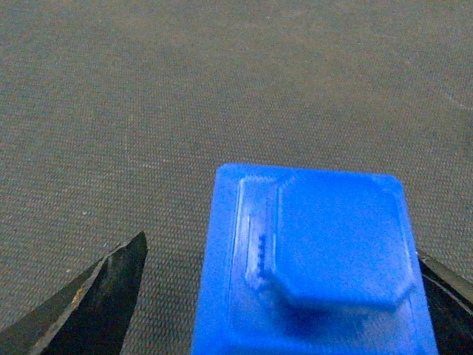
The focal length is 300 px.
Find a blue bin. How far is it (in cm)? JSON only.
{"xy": [311, 271], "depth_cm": 5.4}
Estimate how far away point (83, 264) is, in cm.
12.5
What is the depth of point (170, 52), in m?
0.198
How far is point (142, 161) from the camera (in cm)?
15.3
